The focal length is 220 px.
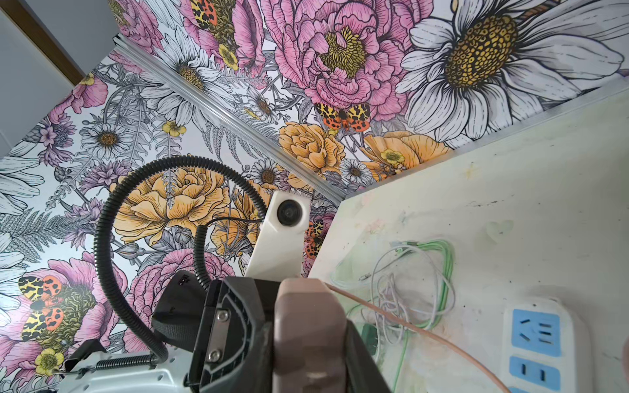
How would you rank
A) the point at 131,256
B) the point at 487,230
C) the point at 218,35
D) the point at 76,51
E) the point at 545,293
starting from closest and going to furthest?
the point at 545,293 < the point at 487,230 < the point at 218,35 < the point at 131,256 < the point at 76,51

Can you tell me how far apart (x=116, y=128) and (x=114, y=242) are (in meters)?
0.345

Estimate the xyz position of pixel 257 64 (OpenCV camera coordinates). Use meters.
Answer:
(-0.134, -0.351, 0.575)

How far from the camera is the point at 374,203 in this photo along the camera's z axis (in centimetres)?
65.0

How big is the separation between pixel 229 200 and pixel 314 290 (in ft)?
2.536

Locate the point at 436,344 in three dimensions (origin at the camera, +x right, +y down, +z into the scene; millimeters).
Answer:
(175, 174, 301)

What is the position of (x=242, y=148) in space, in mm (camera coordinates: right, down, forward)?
(-254, -216, 854)

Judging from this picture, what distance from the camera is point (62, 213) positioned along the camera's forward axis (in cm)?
63.9

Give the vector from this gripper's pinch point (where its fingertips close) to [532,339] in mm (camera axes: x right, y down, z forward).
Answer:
(208, 62, 108)

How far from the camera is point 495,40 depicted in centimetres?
31.6

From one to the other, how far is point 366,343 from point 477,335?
0.192 m

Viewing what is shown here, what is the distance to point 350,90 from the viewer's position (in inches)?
19.86

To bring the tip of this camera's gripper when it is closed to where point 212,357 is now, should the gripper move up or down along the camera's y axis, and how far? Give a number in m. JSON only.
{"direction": "down", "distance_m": 0.036}

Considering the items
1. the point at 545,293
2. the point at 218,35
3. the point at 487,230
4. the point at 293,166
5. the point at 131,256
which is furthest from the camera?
the point at 293,166

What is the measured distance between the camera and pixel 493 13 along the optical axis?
11.63 inches

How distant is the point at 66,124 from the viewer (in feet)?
2.203

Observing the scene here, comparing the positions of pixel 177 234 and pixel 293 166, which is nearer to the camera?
pixel 177 234

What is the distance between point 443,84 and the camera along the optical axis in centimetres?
39.8

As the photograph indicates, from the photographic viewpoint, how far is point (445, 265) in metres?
0.344

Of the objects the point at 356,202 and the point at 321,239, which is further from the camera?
the point at 321,239

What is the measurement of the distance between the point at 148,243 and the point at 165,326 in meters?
0.624

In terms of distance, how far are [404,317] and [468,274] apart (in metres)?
0.119

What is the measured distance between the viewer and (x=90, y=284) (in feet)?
2.097

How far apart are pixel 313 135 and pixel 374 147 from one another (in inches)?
7.99

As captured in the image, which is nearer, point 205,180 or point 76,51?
point 205,180

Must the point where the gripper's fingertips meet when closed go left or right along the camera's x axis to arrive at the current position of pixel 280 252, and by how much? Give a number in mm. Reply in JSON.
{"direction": "left", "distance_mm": 24}

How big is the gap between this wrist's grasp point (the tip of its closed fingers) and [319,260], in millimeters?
705
